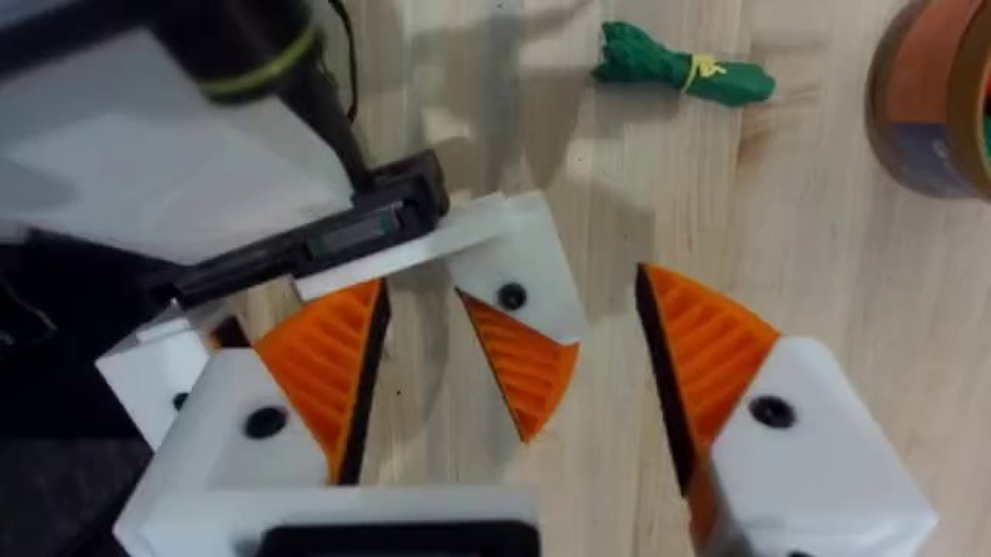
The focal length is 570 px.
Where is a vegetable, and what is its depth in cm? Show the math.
Location: (680, 70)
Edges: (601, 49), (775, 82)
Size in the image = √((775 − 601)² + (82 − 49)²) = 177 px
Real size ≈ 10.1 cm
Depth = focal length × real size ÷ size in the image = 570 × 10.1 ÷ 177 = 32.5 cm
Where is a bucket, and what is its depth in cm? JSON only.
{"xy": [937, 93], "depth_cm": 28.4}
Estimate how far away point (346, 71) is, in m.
0.347
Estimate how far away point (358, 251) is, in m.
0.185
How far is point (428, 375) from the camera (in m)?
0.406
